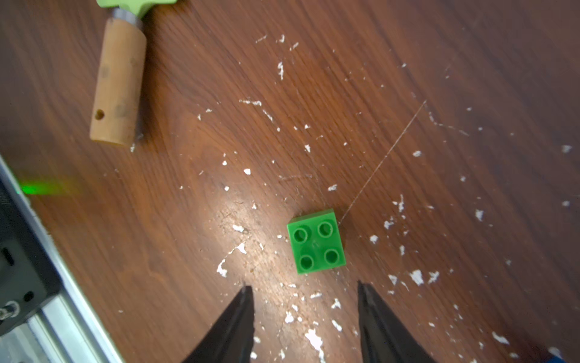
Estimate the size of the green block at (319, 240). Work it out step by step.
Physical size ≈ 3.1 cm
Endpoints: (291, 247), (340, 236)
Size in pixels = √((340 − 291)² + (247 − 236)²) = 50 px
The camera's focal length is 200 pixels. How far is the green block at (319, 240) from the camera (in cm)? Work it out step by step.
Depth = focal length × physical size / size in pixels = 200 × 3.1 / 50 = 12.4 cm
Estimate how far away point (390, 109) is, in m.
0.143
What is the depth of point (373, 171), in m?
0.144
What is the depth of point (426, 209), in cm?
14.1
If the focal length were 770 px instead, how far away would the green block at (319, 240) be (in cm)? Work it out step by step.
Depth = focal length × physical size / size in pixels = 770 × 3.1 / 50 = 47.7 cm
